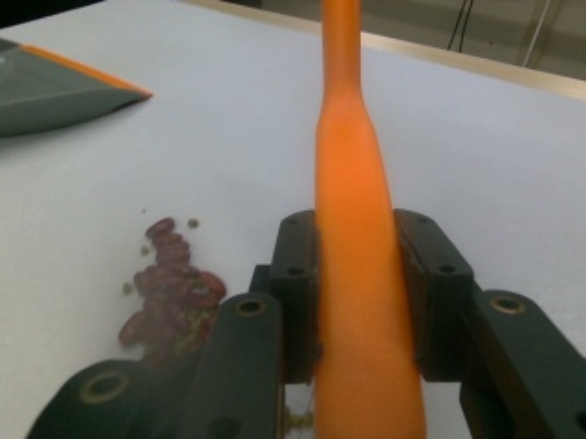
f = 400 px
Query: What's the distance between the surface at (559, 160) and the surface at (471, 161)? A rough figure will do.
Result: 6 centimetres
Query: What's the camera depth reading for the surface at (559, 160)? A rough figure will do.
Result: 26 centimetres
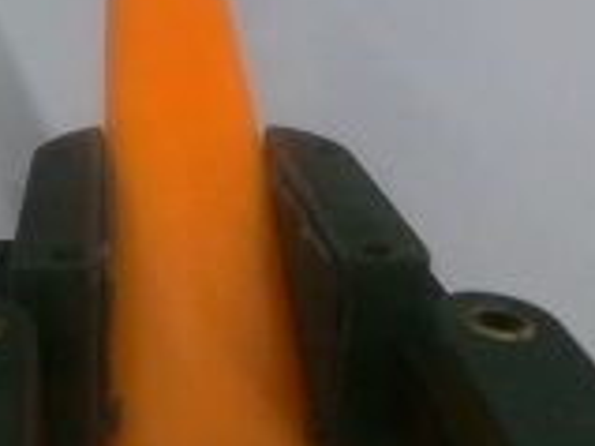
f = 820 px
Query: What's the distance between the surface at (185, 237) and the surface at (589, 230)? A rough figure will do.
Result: 17 centimetres
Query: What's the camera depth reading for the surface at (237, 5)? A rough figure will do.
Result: 26 centimetres
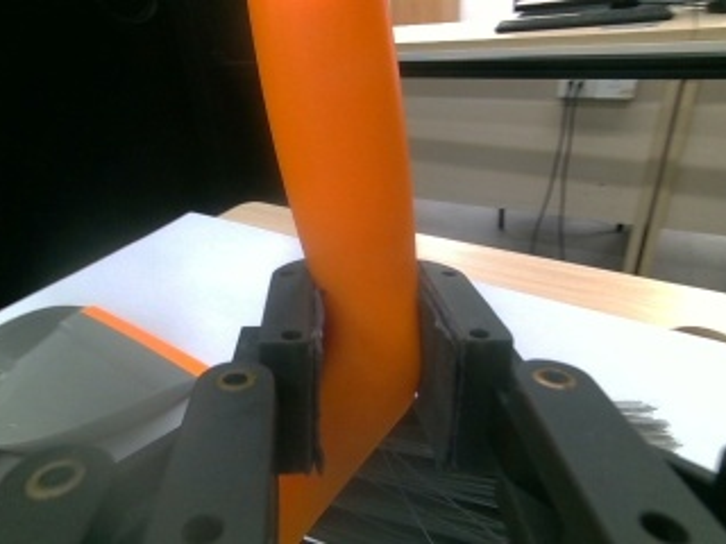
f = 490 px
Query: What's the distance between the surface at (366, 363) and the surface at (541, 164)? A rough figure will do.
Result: 142 centimetres
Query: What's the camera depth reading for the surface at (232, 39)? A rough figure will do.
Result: 129 centimetres
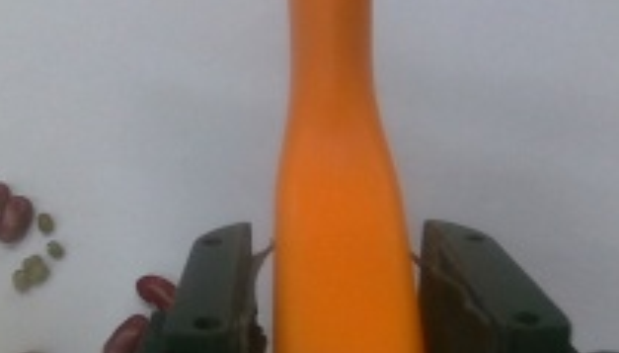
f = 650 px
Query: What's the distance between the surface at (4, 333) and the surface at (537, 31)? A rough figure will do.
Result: 19 centimetres
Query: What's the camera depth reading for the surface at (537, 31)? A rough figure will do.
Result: 22 centimetres
